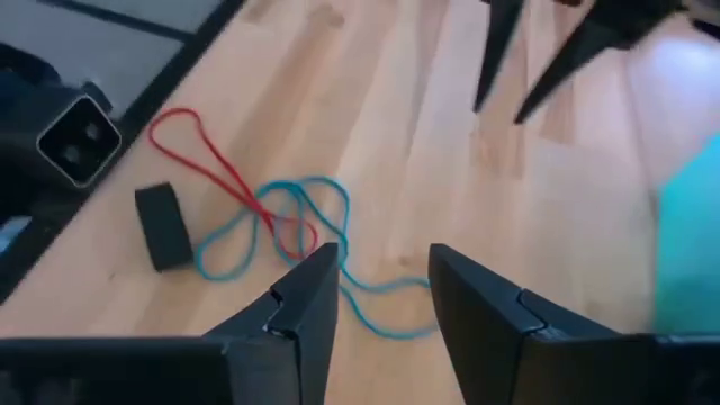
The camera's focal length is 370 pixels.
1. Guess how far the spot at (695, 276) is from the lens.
Approx. 20.7 centimetres
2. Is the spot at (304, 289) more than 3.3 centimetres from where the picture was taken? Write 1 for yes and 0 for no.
1
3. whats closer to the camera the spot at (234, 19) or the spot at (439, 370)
The spot at (439, 370)
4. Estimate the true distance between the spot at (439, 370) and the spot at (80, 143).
Approx. 23.8 centimetres
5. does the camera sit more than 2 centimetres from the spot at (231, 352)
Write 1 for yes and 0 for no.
1
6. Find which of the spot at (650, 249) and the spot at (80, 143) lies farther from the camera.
The spot at (650, 249)
